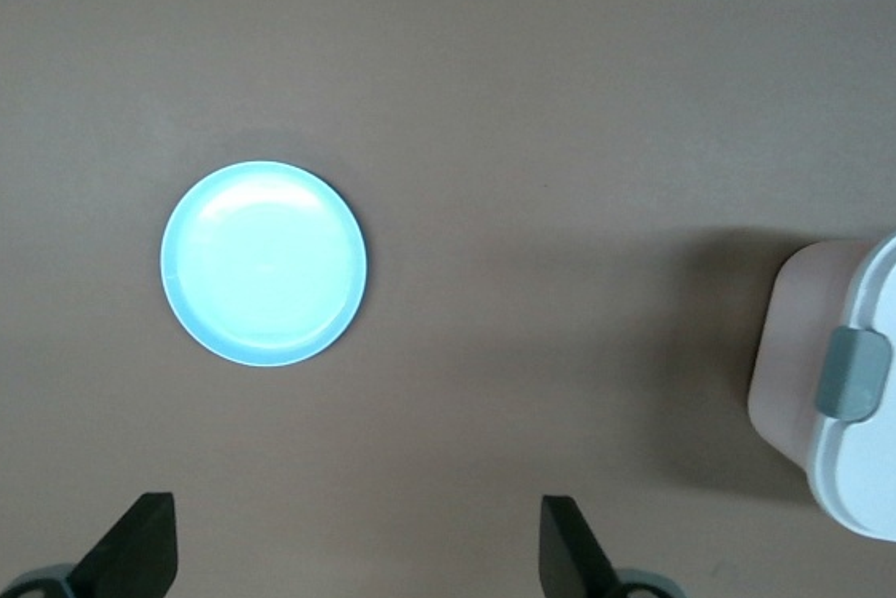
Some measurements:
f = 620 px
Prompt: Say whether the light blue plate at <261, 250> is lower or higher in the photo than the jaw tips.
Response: higher

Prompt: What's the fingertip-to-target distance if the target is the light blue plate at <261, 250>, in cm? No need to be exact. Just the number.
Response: 43

